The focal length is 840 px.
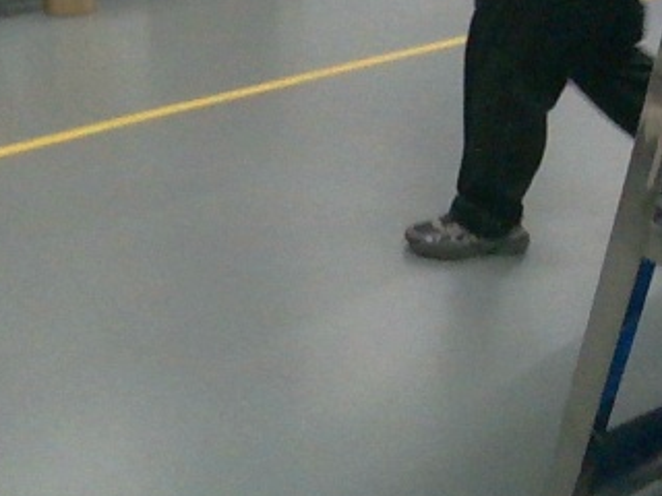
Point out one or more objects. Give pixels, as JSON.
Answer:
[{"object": "grey floor", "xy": [149, 329]}]

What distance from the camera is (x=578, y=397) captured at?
37.43 inches

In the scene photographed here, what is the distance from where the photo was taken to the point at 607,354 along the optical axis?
906mm

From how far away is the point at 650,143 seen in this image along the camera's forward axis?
2.598 feet

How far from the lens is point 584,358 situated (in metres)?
0.925
